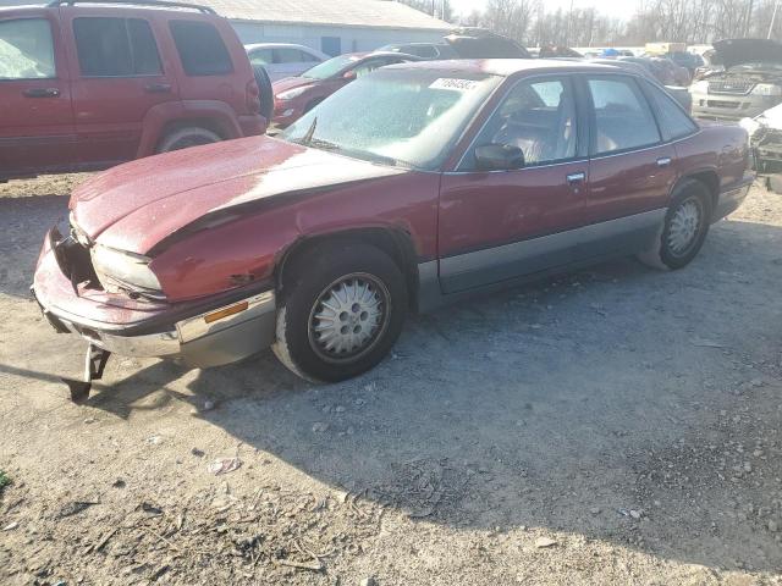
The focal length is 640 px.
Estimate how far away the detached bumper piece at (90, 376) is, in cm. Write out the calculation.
Edge pixels: (105, 350), (71, 401)
Actual size ≈ 32.3 cm
Size in pixels = √((105 − 71)² + (401 − 350)²) = 61 px
Distance from the camera = focal length × actual size / size in pixels = 640 × 32.3 / 61 = 338.9 cm
